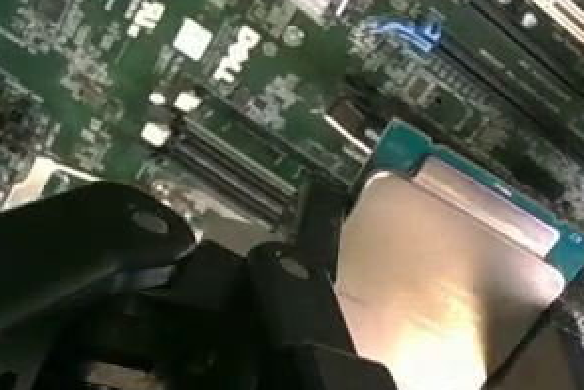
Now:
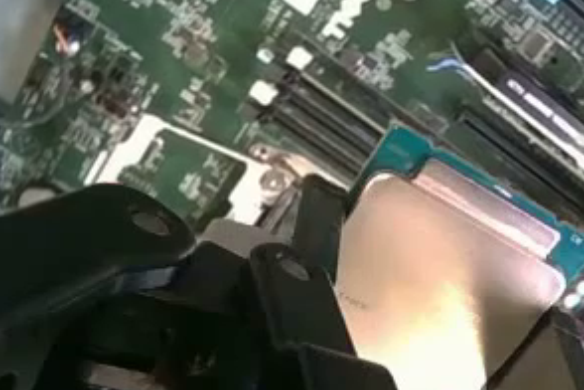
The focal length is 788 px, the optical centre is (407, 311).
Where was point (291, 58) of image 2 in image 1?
[178, 103]
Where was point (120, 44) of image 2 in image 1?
[20, 87]
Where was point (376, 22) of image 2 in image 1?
[264, 66]
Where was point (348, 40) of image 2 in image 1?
[239, 83]
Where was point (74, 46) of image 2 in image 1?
out of view
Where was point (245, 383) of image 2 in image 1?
on the gripper
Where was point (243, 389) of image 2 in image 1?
on the gripper
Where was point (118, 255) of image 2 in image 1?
on the gripper
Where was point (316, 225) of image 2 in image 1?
on the gripper
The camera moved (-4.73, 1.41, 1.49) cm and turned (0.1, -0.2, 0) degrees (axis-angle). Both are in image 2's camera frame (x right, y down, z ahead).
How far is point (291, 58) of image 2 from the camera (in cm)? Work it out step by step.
Match in image 1: (178, 103)
Lens distortion: small
Corrected for the turn = (178, 103) rotated by (-0.1, 0.2, 0) degrees = (181, 105)
Parallax in x = 181 - 291 = -110 px
Pixels from centre = 181 - 407 = -226 px
Depth = (focal length * move right - pixels from centre * move ahead) / parallax = (788 * (-4.73) - (-226) * 1.49) / (-110) = (-3727.24 - (-336.74)) / (-110) = -3390.5 / (-110) = 30.8 cm
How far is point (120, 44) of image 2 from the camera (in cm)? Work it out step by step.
Match in image 1: (20, 87)
Lens distortion: small
Corrected for the turn = (20, 87) rotated by (-0.1, 0.2, 0) degrees = (24, 89)
Parallax in x = 24 - 120 = -96 px
Pixels from centre = 24 - 407 = -383 px
Depth = (focal length * move right - pixels from centre * move ahead) / parallax = (788 * (-4.73) - (-383) * 1.49) / (-96) = (-3727.24 - (-570.67)) / (-96) = -3156.57 / (-96) = 32.9 cm
